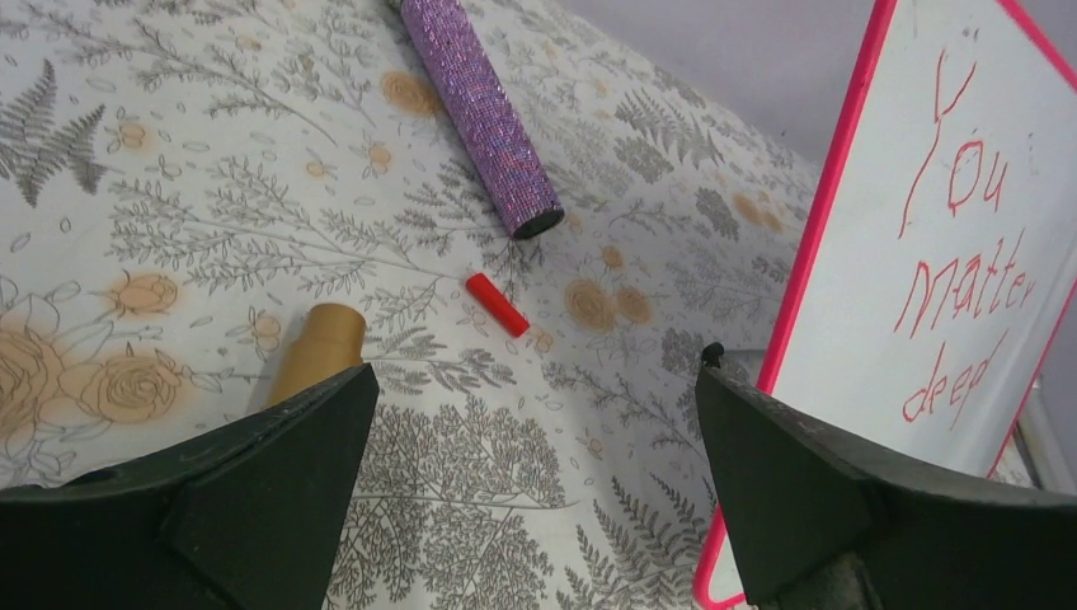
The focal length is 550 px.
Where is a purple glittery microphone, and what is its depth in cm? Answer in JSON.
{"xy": [446, 43], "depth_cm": 35.0}
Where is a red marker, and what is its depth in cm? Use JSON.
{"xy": [484, 291], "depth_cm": 29.9}
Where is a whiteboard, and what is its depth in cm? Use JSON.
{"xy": [929, 292], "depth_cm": 28.5}
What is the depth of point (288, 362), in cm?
20.9
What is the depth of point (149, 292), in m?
0.21
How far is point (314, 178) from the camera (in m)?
0.28
